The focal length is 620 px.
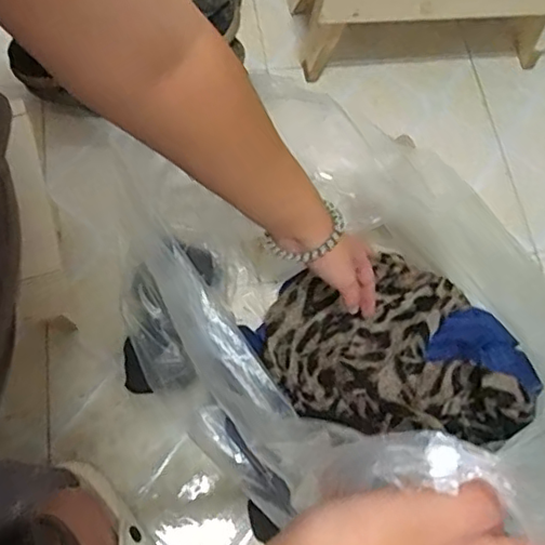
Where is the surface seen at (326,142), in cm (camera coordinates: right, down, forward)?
(5.0, -12.3, 57.1)

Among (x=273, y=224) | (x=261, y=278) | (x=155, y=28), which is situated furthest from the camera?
(x=261, y=278)

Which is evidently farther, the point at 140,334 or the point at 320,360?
the point at 320,360

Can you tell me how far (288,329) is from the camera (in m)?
0.681

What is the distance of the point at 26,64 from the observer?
70.9cm

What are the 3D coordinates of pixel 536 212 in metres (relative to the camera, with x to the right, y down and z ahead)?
(0.347, -0.082, 0.822)

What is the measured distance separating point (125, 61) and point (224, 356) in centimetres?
30.2

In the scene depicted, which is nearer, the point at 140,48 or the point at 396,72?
the point at 140,48

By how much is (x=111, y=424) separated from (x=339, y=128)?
0.392 meters

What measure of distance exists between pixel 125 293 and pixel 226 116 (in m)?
0.270

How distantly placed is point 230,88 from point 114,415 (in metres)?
0.429

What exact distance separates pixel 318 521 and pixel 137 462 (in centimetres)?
45.4

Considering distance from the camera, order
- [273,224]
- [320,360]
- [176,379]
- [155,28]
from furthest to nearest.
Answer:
1. [320,360]
2. [176,379]
3. [273,224]
4. [155,28]

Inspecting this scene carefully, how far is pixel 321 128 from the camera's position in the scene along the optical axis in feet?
1.865

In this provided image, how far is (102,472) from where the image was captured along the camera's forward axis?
0.639 meters

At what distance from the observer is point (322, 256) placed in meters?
0.539

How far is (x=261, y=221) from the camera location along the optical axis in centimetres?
50.6

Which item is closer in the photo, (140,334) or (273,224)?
(273,224)

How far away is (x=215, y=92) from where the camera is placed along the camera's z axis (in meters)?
0.366

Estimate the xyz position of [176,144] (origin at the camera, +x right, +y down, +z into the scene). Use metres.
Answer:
(-0.062, -0.084, 0.392)

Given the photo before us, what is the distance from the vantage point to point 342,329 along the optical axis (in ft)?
2.196

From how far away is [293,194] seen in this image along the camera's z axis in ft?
1.583

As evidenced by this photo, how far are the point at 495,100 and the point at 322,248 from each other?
467 millimetres
